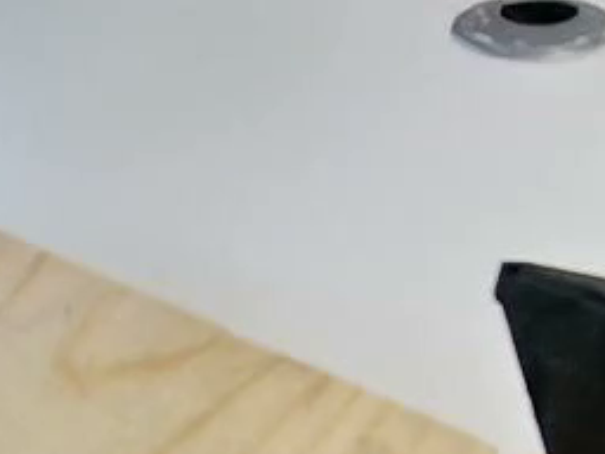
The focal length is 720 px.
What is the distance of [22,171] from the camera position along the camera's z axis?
0.239 m

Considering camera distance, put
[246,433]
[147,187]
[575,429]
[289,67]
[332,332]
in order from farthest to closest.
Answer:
1. [289,67]
2. [147,187]
3. [332,332]
4. [246,433]
5. [575,429]

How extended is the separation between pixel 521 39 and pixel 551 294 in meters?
0.224

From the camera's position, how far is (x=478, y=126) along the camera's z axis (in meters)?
0.247

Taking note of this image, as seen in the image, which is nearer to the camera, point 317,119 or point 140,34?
point 317,119

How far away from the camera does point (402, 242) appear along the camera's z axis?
200mm

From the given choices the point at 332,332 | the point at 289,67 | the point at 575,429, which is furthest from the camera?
the point at 289,67

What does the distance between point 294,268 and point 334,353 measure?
0.105ft

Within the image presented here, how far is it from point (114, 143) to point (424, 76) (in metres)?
0.117

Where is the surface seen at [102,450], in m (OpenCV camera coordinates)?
(-0.035, 0.039, 0.120)

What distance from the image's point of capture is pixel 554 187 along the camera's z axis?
0.711ft

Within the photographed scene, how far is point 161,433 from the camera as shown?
4.84 inches

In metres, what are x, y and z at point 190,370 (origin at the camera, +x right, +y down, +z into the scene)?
(-0.021, 0.027, 0.135)

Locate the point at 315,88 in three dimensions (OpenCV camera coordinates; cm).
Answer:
(0.4, -5.2, 27.6)

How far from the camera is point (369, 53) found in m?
0.297

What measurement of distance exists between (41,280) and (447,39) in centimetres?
20.5

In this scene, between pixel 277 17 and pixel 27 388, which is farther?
pixel 277 17

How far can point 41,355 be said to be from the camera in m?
0.138

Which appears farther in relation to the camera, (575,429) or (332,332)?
(332,332)

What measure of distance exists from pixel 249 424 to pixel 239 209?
0.100 m

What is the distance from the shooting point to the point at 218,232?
206mm

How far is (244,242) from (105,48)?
0.163 metres

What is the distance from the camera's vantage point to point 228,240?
0.203 metres
